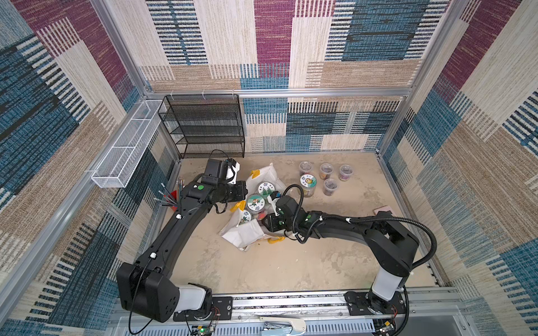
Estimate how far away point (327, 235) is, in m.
0.615
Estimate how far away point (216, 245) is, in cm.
89.5
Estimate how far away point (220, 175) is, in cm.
62.1
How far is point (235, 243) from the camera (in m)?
0.886
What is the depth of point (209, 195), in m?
0.547
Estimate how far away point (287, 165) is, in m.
1.186
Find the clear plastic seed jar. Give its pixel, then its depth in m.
(306, 166), 1.101 m
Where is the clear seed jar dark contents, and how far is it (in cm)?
(345, 170), 107.6 cm
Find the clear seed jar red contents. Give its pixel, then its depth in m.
(326, 168), 1.086 m
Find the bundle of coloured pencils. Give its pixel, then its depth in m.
(180, 182), 0.910 m
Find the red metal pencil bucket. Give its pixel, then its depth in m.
(174, 194), 0.935 m
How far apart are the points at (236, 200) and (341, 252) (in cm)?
49.8
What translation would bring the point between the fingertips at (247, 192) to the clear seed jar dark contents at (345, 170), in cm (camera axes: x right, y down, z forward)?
46.7, -8.6, 27.5
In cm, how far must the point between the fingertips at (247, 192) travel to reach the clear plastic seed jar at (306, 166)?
41.9
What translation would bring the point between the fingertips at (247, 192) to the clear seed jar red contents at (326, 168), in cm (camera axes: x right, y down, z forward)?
37.1, -9.9, 28.5
